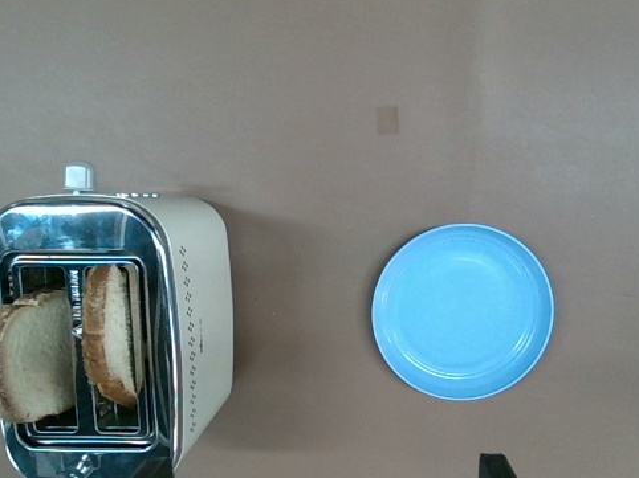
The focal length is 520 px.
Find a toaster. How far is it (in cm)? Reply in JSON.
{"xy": [167, 240], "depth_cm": 40.8}
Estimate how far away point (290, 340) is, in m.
0.595
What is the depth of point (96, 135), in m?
0.564
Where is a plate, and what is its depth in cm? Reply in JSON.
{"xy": [462, 299], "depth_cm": 57.7}
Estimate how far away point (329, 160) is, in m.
0.563
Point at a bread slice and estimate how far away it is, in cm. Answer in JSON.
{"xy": [27, 359], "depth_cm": 39.1}
